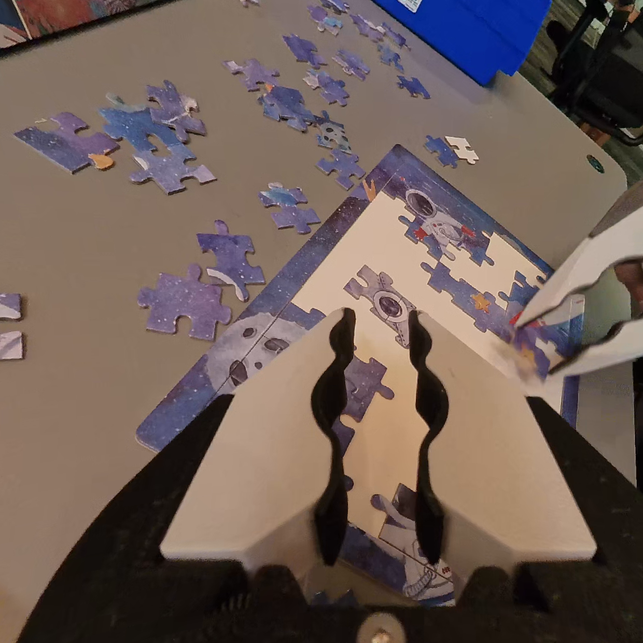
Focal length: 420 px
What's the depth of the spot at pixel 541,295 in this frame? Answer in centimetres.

23.1 centimetres

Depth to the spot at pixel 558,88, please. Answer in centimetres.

169.7 centimetres

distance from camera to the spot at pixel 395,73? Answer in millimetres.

422 millimetres

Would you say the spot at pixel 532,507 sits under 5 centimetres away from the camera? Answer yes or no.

no

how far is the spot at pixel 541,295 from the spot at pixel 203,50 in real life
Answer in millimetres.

275 millimetres

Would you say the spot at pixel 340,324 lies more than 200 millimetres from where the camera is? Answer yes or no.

no

